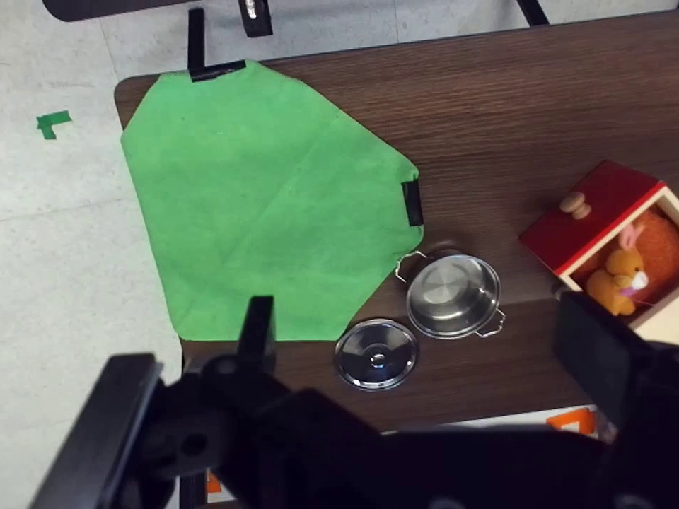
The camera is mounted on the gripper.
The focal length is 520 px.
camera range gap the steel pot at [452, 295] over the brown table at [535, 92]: 7.7cm
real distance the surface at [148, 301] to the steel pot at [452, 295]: 95.1cm
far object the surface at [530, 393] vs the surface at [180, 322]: the surface at [530, 393]
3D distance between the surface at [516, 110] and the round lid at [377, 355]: 29.0cm
